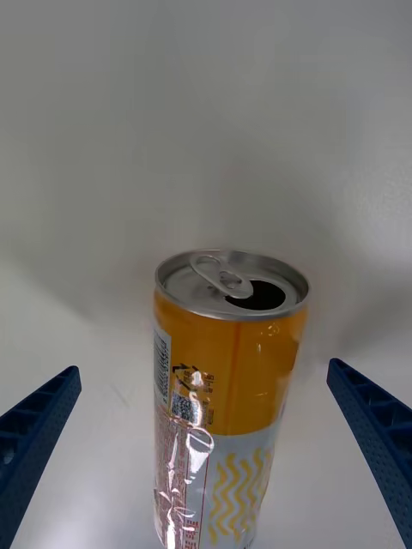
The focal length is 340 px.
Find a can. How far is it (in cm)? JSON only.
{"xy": [222, 403], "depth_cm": 10.6}
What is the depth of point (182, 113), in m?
0.125
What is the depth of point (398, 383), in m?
0.145
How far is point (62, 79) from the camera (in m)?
0.131
